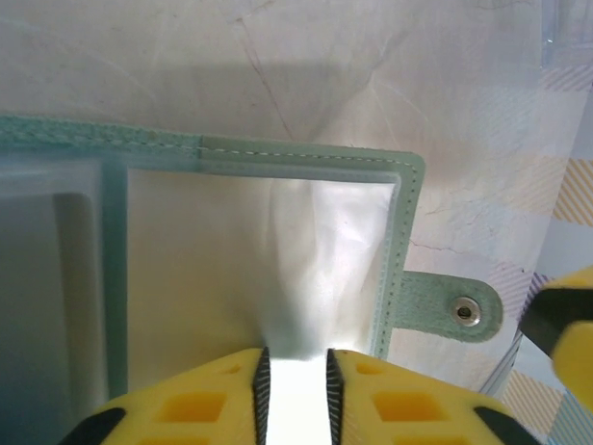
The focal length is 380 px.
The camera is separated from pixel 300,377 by 10 cm.
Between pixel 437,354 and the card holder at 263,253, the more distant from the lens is pixel 437,354.
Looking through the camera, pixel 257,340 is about 9 cm away.
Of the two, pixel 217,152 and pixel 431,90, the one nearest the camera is pixel 217,152.
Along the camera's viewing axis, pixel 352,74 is 12 cm out.
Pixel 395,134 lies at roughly 15 cm from the camera.
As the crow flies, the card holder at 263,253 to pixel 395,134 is 9 cm.
